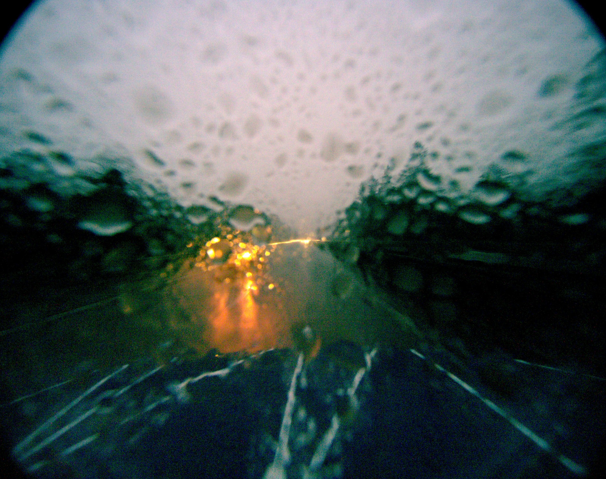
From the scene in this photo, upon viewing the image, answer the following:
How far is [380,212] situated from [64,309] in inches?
3098

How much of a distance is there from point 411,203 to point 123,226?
62013mm

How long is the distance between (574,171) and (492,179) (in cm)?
4766

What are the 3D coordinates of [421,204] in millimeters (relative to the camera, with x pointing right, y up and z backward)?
(29843, 9410, -54112)

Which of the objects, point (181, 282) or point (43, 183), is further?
point (43, 183)

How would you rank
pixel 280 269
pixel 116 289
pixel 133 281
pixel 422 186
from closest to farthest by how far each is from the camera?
pixel 280 269, pixel 116 289, pixel 133 281, pixel 422 186

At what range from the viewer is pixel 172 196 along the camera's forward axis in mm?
61592

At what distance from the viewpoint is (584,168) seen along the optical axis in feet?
70.5

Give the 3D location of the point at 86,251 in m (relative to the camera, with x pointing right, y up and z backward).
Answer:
(-26.21, -1.17, -25.58)

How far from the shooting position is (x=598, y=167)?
69.6 ft

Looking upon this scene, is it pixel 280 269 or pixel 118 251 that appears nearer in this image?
pixel 280 269

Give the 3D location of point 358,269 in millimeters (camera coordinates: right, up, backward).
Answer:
(2795, -1399, -10865)

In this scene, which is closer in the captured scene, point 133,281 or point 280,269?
point 280,269

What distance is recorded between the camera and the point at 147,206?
34463 mm

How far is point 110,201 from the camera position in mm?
33158

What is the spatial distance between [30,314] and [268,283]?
618 centimetres

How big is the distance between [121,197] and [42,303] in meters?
32.3

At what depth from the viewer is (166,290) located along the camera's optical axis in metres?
7.69

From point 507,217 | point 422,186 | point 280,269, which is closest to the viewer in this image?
point 280,269

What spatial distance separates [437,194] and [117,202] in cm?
6840

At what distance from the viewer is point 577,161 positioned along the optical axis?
23066mm

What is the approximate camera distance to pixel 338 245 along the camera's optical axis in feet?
74.0

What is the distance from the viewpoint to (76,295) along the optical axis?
7.38 metres
